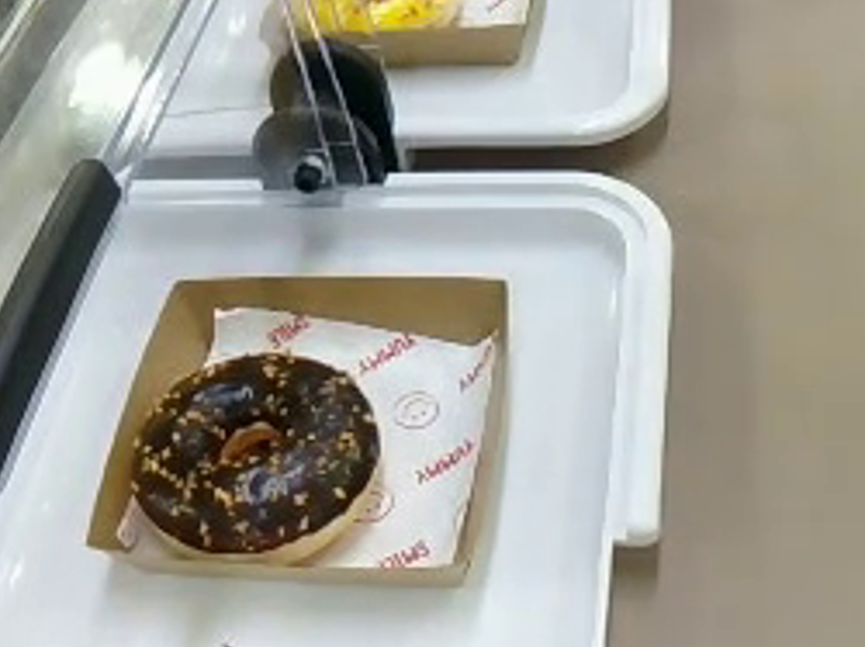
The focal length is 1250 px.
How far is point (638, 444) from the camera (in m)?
0.445
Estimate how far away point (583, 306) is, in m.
0.513
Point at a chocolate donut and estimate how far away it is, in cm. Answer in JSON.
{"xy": [257, 454], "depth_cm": 45.1}
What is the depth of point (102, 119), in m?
0.347
